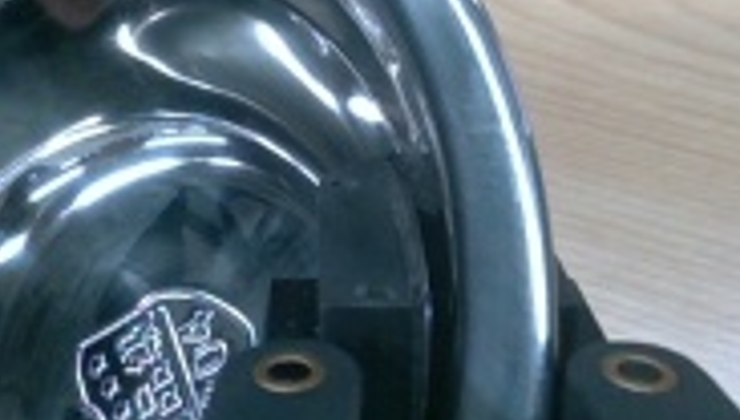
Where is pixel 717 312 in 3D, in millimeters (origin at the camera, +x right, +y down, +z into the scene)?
(63, 19, 162)

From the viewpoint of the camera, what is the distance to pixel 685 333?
0.534 feet

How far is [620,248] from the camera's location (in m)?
0.176

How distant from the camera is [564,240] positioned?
0.183 metres

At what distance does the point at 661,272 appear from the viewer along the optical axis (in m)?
0.171

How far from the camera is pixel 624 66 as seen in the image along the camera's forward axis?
20.0 cm

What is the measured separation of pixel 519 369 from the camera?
0.073 metres

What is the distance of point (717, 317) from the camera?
16.2cm

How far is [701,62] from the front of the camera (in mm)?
192

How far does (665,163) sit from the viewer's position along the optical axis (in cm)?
18.2
